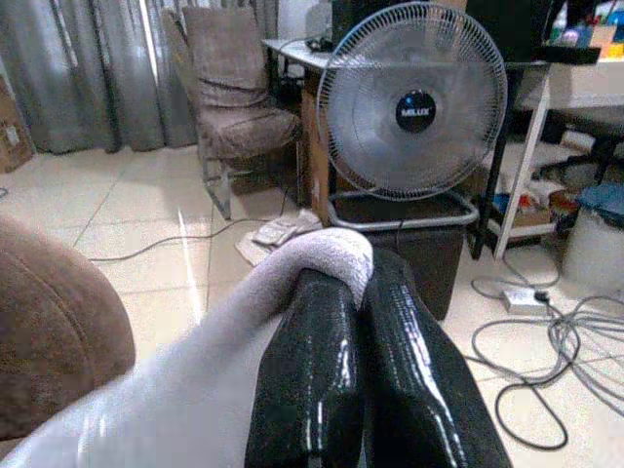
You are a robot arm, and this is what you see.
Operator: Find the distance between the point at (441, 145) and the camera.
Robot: 975 millimetres
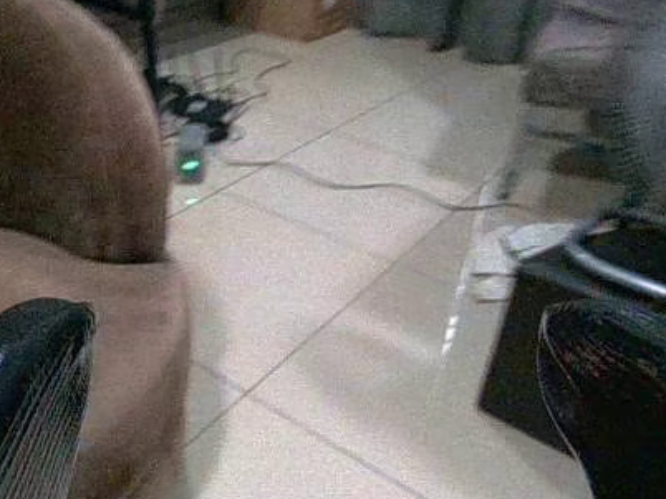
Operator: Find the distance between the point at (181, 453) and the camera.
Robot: 933 millimetres
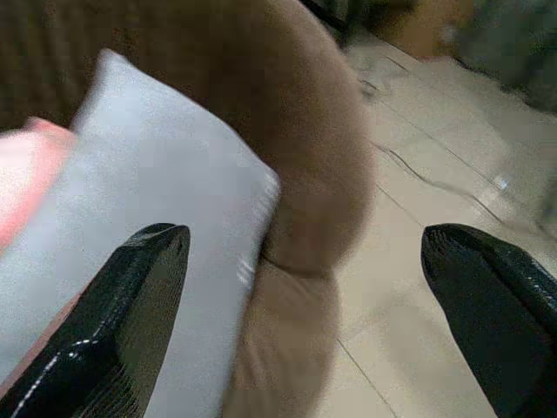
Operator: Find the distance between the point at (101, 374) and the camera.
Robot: 58 millimetres
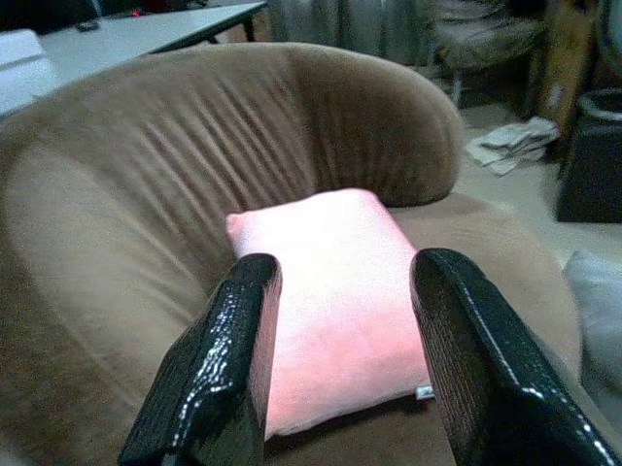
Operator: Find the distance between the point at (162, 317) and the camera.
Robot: 463 millimetres
